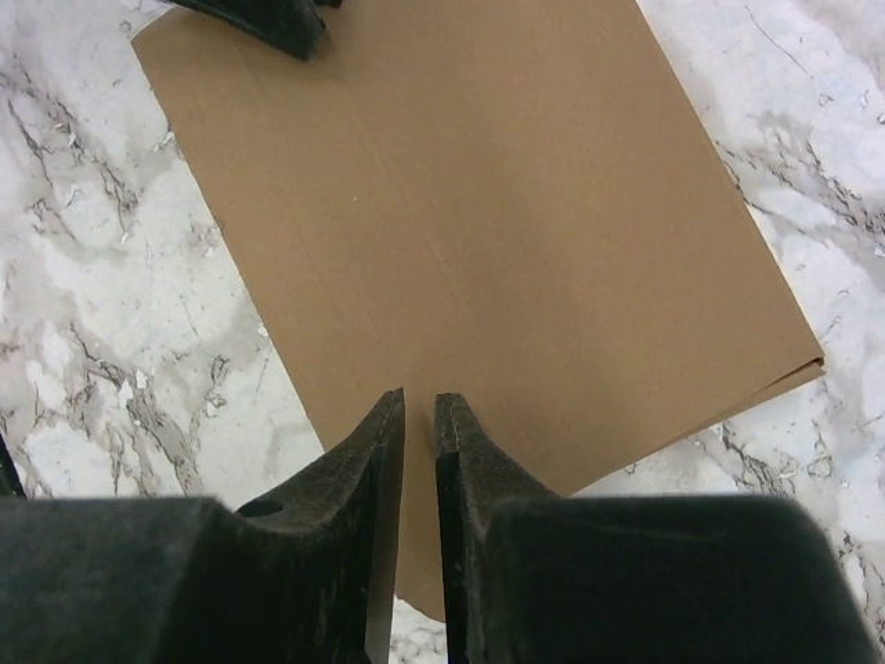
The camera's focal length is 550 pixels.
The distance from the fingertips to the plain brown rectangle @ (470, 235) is 2.2 inches.
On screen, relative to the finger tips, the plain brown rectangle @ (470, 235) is higher.
